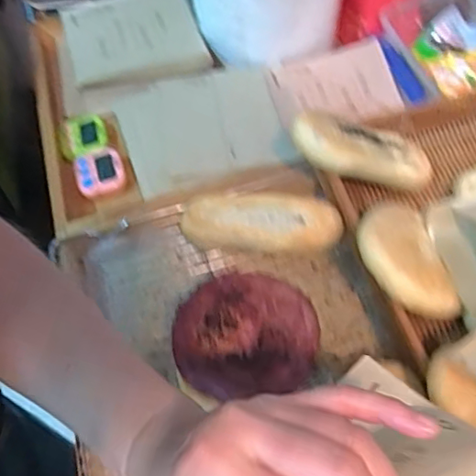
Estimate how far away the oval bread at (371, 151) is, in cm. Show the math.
Opposite edges: (292, 134), (433, 172)
True size ~ 14.2 cm
Size in pixels = sqrt((433 - 292)**2 + (172 - 134)**2) = 146 px
Focal length ~ 550 px
Depth = focal length * true size / size in pixels = 550 * 14.2 / 146 = 53.5 cm
